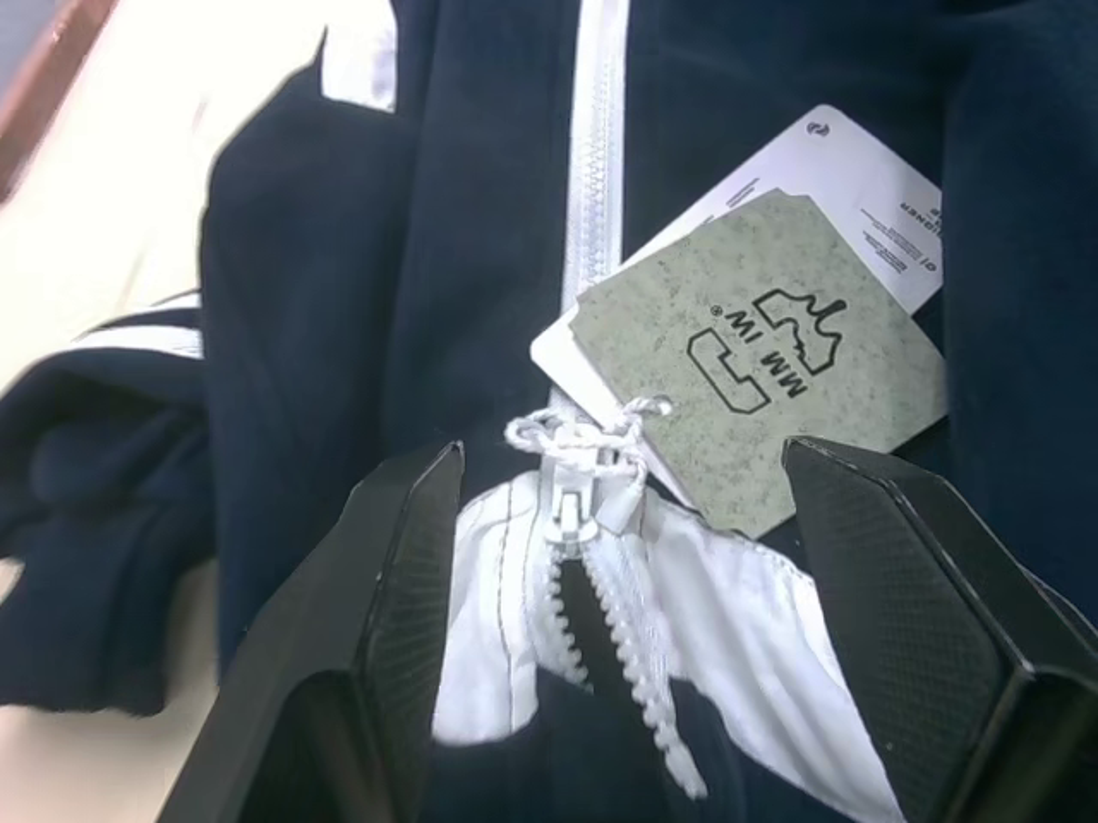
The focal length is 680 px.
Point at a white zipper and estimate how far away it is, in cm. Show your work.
Pixel: (594, 156)
Edge pixels: (570, 154), (623, 157)
Apparent size = sqrt((623 - 570)^2 + (157 - 154)^2) = 53 px
Real size ≈ 1.3 cm
Depth = focal length * real size / apparent size = 680 * 1.3 / 53 = 16.7 cm
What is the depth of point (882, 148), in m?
0.160
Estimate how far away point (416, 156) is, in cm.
16.6
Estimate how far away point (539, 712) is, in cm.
12.8
